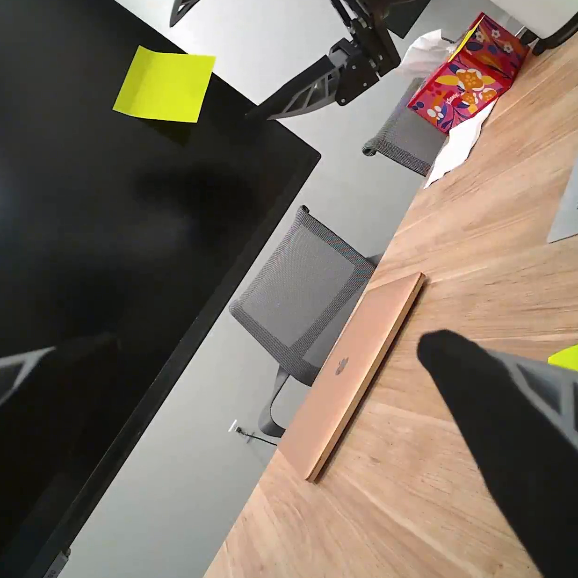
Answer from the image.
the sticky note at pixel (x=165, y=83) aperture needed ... 7.7 centimetres.
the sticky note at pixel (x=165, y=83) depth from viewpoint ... 40.1 centimetres.
